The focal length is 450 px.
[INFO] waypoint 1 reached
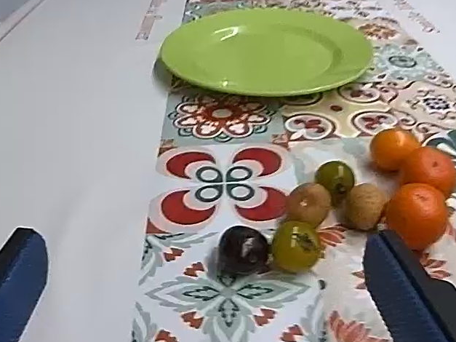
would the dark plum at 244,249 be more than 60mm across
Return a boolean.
False
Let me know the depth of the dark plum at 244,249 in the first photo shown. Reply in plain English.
It's about 226mm away.
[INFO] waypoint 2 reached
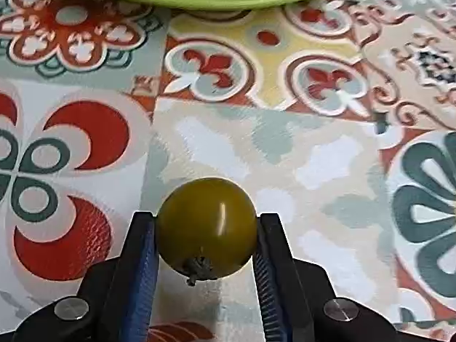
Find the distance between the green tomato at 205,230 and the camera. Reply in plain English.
Estimated at 109mm.
